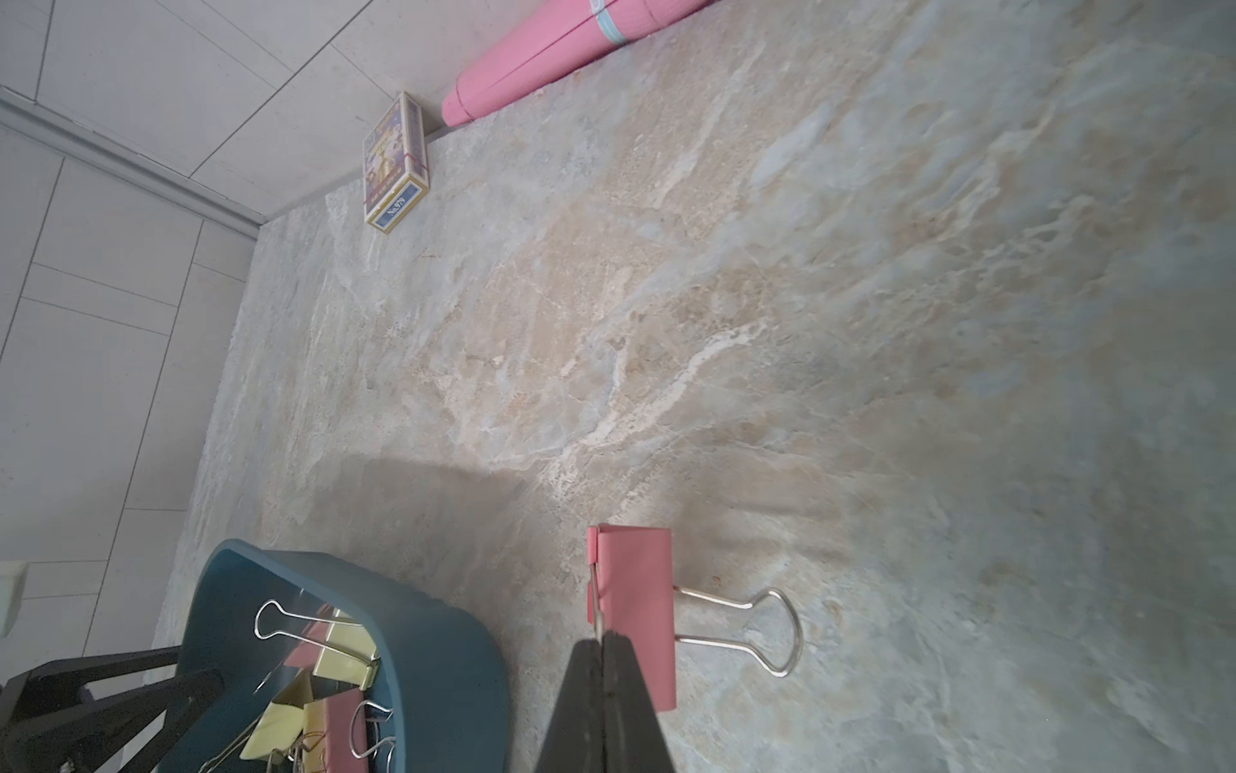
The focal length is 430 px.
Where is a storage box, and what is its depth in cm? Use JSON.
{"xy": [396, 162], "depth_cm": 33.8}
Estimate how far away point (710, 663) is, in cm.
15.8
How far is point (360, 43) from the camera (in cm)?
32.5
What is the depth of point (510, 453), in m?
0.24
